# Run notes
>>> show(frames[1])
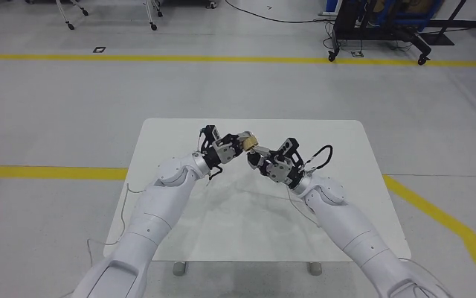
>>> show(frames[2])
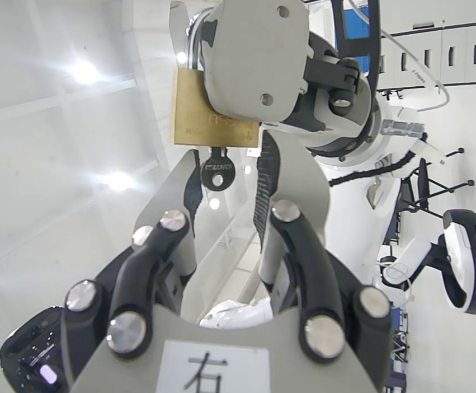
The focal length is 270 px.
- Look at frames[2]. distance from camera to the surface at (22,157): 9.9 ft.
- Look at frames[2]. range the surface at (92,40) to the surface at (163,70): 4.1 ft.
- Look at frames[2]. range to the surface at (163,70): 14.2 ft.
